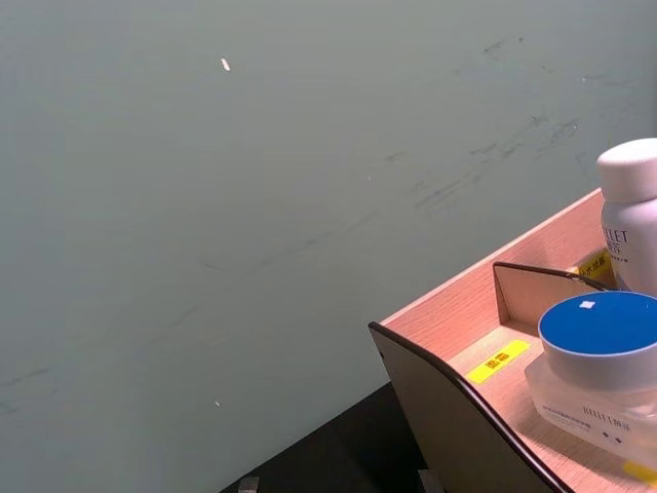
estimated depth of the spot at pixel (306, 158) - 0.379 m
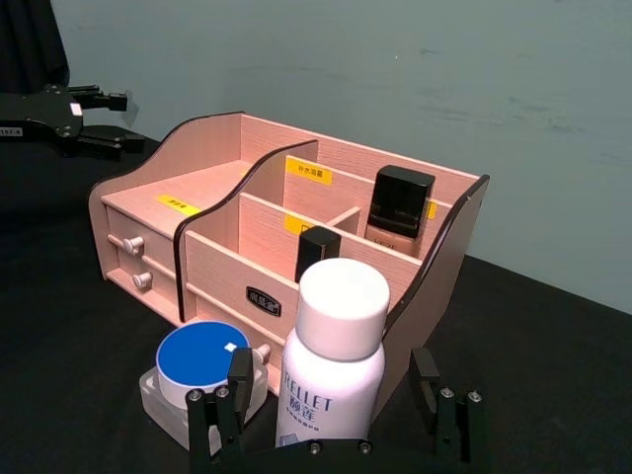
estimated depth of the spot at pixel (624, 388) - 0.310 m
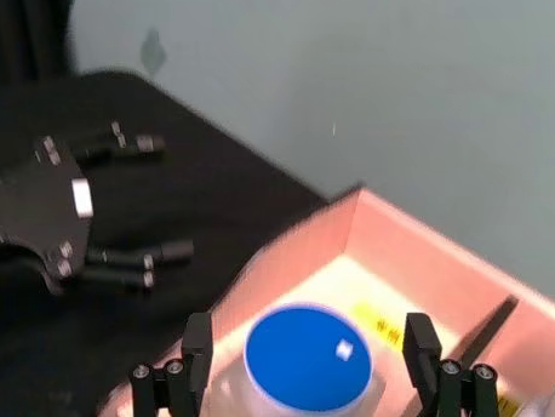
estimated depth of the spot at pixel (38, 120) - 0.582 m
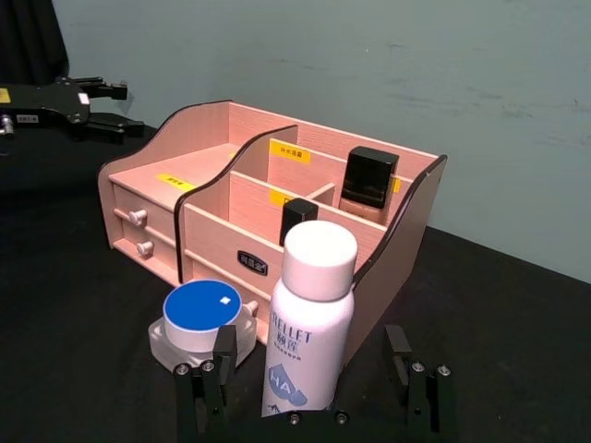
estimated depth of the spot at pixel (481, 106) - 0.435 m
